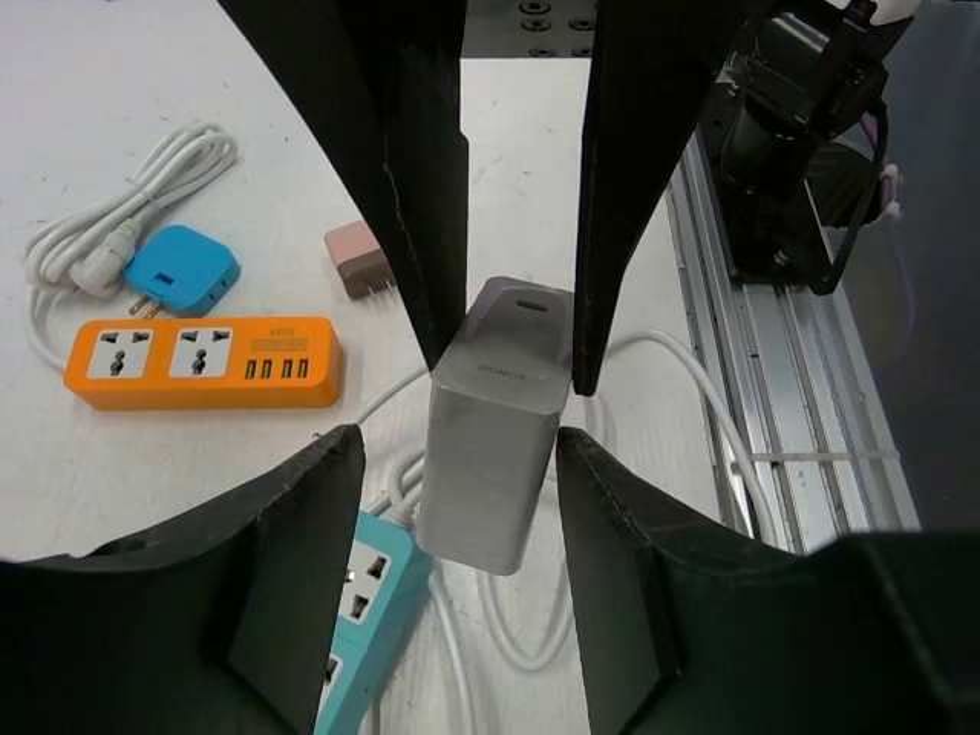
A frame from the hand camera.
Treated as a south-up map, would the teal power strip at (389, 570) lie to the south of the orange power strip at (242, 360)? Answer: No
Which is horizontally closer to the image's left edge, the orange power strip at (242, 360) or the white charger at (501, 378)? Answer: The orange power strip
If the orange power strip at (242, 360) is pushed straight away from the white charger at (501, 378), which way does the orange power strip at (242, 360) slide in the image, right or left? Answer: Left
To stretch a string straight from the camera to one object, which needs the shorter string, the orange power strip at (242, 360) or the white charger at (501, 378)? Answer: The white charger
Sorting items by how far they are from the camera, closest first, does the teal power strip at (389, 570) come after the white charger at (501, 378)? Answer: Yes
